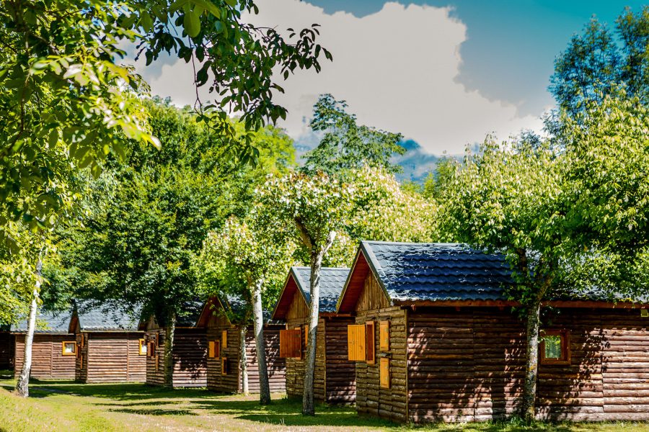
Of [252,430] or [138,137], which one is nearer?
[138,137]

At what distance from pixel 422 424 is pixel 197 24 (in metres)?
14.9

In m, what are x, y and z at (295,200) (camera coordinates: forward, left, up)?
(20.98, 0.86, 0.46)

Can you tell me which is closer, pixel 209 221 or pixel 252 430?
pixel 252 430

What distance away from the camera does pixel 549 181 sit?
58.7 feet

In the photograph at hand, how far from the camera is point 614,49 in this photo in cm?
4097

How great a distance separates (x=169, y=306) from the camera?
36531 millimetres

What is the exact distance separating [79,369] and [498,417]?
34.3 m

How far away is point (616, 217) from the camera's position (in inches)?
520

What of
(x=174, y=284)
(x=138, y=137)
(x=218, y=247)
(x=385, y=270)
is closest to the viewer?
(x=138, y=137)

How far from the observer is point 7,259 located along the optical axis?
15086 mm

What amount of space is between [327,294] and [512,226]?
9119mm

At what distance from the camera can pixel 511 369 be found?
19.2 meters

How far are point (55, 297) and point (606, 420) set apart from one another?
3068cm

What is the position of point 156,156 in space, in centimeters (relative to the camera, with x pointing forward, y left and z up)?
(4091, 969, 342)

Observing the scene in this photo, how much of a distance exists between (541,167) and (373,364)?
7.52 metres

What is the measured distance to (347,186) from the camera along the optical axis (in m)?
21.2

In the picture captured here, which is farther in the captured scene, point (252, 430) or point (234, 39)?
point (252, 430)

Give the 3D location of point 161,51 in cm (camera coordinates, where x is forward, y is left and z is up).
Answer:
(859, 197, 199)

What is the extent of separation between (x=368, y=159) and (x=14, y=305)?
3268 centimetres

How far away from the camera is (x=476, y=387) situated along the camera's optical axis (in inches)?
740

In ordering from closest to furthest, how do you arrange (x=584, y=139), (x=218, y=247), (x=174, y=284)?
1. (x=584, y=139)
2. (x=218, y=247)
3. (x=174, y=284)

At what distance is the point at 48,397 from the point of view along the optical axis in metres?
30.0
